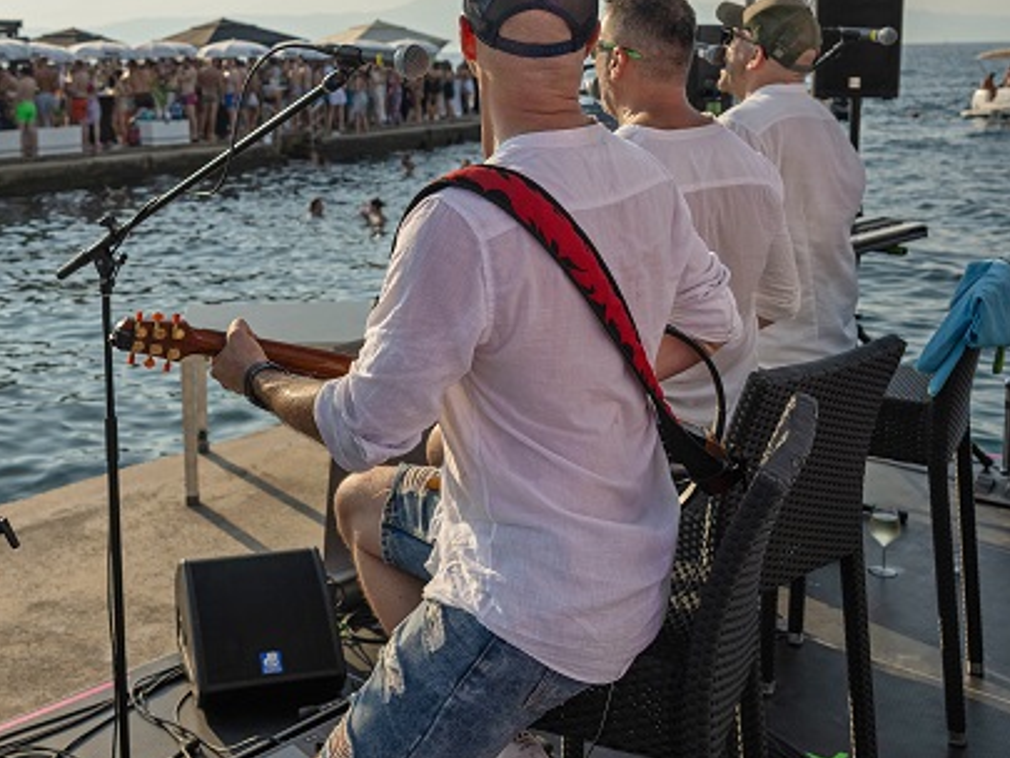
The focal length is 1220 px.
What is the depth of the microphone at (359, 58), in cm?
284.7
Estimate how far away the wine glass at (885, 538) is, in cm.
492.2
